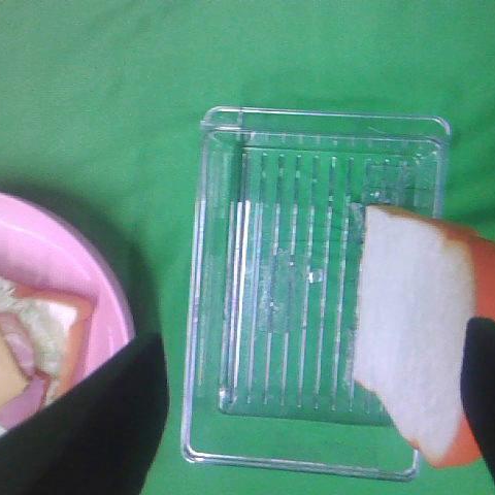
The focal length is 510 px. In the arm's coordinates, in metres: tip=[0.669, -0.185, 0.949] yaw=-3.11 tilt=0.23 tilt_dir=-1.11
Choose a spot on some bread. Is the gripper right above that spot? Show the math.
Bread: at (431, 275)
Spot straight below the gripper: (328, 228)
Gap right in the image ≈ 0.047 m
Gap up in the image ≈ -0.004 m
Image right, in the arm's axes = (cos(yaw), sin(yaw)) = (cos(-3.11), sin(-3.11)) = (-1.000, -0.032)
Image up, in the arm's axes = (-sin(yaw), cos(yaw)) = (0.032, -1.000)
Move = gap right × image right + gap up × image up = 0.047 × (-1.000, -0.032) + (-0.004) × (0.032, -1.000) = (-0.047, 0.002) m
New position = tip + move = (0.669, -0.185) + (-0.047, 0.002) = (0.622, -0.183) m
Length of the move = √((-0.047)² + 0.002²) = 0.047 m
Lined up (within 0.02 m)? 0.047 ≥ 0.02, so no
